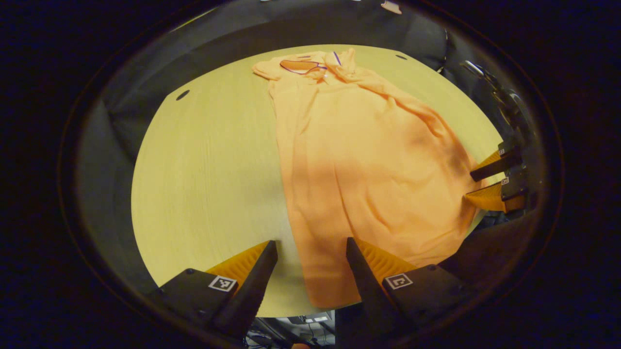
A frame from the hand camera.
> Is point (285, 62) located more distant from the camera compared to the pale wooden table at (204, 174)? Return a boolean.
true
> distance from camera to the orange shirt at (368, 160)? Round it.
~7 inches
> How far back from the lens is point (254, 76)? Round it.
~12 inches
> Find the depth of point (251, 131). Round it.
~8 inches
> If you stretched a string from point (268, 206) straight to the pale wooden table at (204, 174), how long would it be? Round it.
~5 inches
